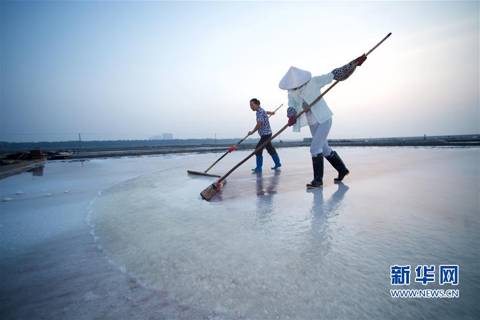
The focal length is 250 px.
Determine the physical width of the black rubber boot at <317, 172>.

0.11 metres

Can u tell how long the black rubber boot at <317, 172> is

0.40 metres

What would the conical straw hat at <294, 78> measure tip to tip?

0.40 metres

The worker in conical hat at <315, 115> is how far from the conical straw hat at <294, 78>?

0.50 metres

With the gripper opened to 0.29 metres, will the worker in conical hat at <315, 115> fit between the fingers?

no

Can you estimate how long the wooden rake handle at <297, 115> is?

2.56 metres

